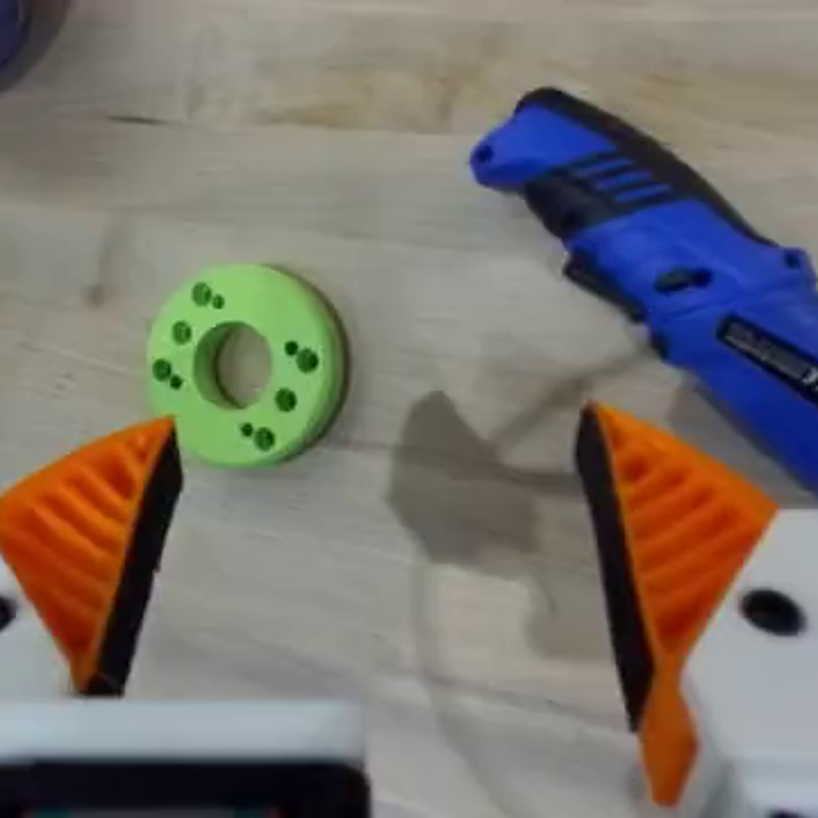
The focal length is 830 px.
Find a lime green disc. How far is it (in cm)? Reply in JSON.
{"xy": [235, 296], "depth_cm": 35.4}
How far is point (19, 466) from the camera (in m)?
0.42
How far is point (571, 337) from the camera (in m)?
0.33
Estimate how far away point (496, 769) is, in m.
0.34
